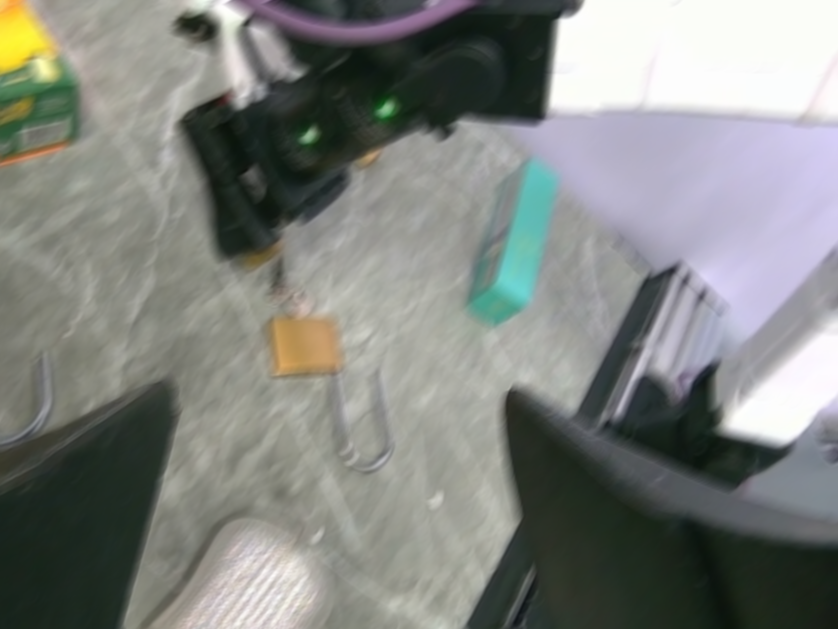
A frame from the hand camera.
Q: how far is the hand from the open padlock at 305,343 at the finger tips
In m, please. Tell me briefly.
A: About 0.314 m from the open padlock at 305,343.
